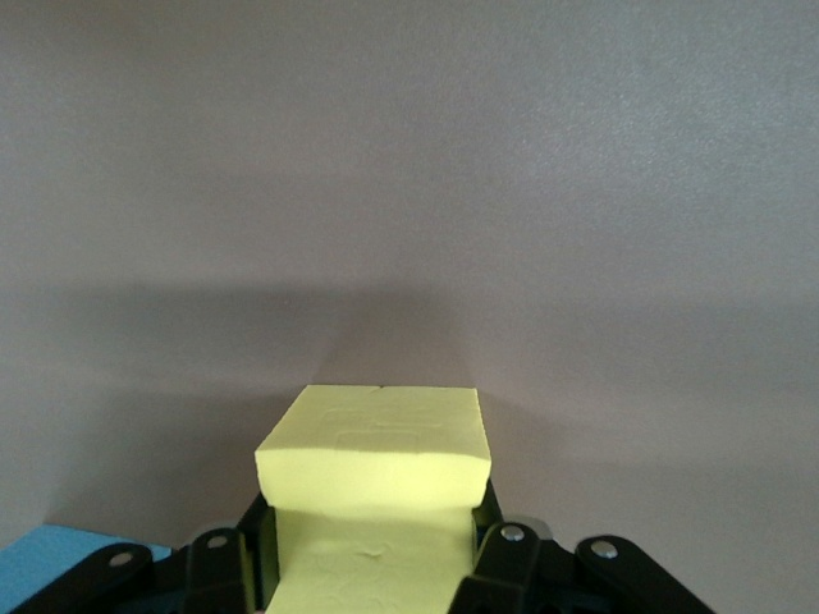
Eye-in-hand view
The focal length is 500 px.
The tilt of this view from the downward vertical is 11 deg.
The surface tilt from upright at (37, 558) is 5 deg.
